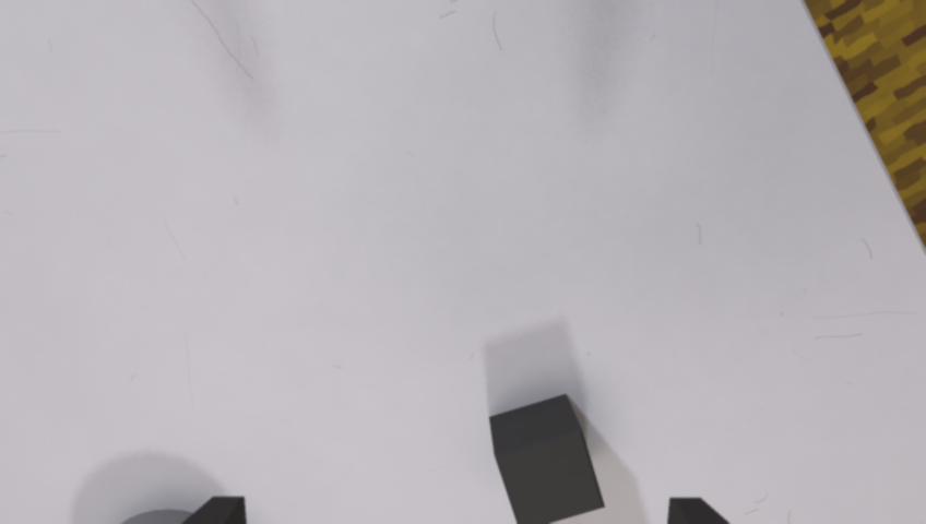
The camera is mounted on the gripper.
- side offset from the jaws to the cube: Right 2.4 centimeters.
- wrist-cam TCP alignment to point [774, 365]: Right 9.7 centimeters, then up 0.0 centimeters.
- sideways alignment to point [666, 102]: Right 5.8 centimeters.
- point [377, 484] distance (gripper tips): 8.6 centimeters.
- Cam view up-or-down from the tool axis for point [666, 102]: Up.
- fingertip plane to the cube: 4.9 centimeters.
